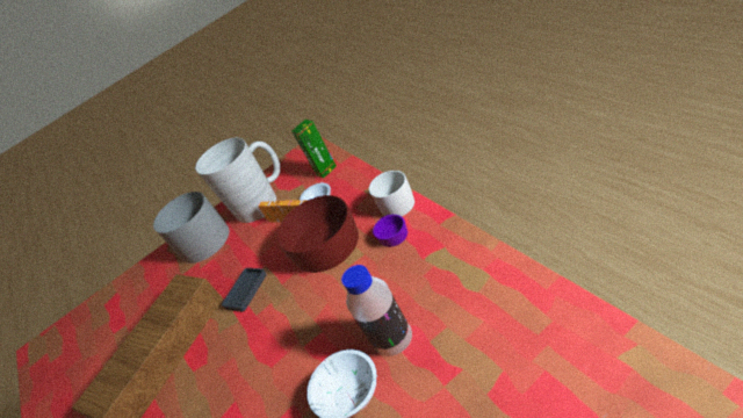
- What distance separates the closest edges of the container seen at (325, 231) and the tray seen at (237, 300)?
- 4.6 cm.
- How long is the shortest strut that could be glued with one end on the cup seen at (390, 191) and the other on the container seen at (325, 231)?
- 3.8 cm.
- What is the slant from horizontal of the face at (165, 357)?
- 90°.
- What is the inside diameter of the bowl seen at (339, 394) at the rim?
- 7.3 cm.
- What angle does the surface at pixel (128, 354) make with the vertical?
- 90°.
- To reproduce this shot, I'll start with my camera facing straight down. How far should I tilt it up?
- 52°.
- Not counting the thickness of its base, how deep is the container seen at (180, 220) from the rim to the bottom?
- 7.2 cm.
